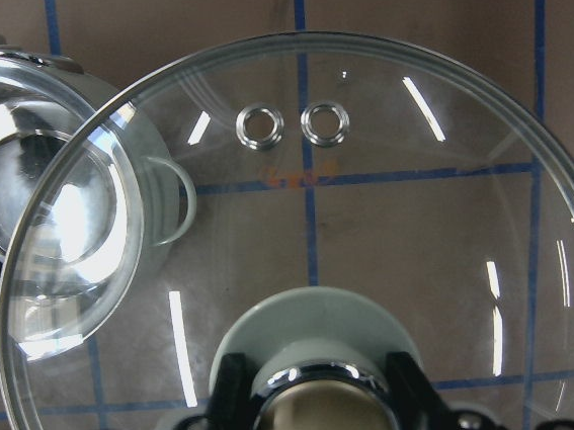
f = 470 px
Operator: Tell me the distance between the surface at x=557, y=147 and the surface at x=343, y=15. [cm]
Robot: roughly 31.1 cm
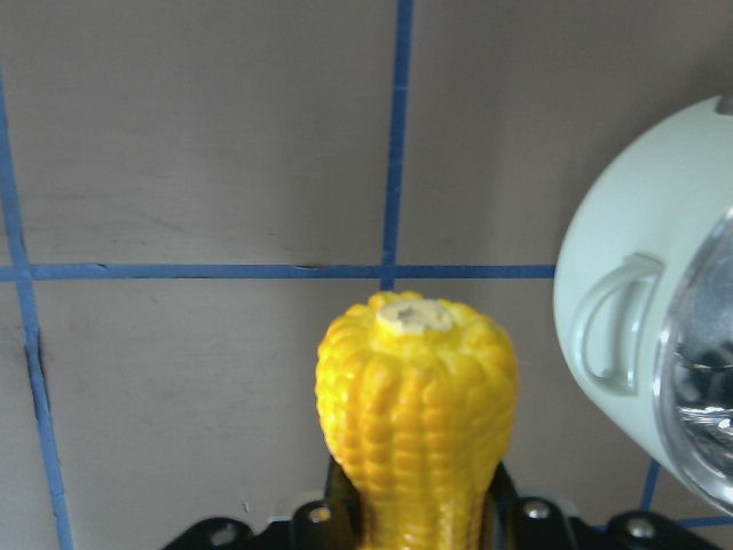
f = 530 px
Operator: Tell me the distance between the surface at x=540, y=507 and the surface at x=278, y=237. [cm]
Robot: roughly 27.1 cm
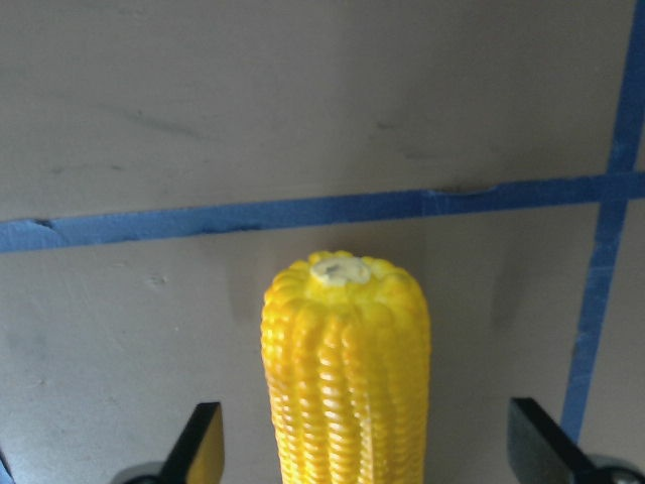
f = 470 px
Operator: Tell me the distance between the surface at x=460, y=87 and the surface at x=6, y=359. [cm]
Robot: roughly 18.3 cm
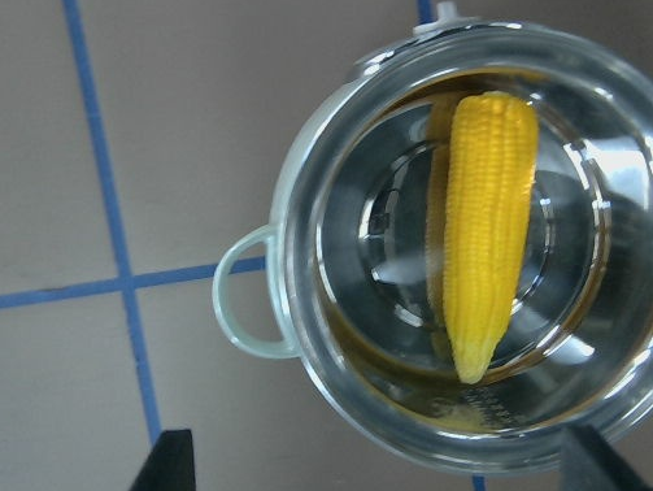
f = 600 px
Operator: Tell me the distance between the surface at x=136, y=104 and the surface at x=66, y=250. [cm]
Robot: roughly 11.5 cm
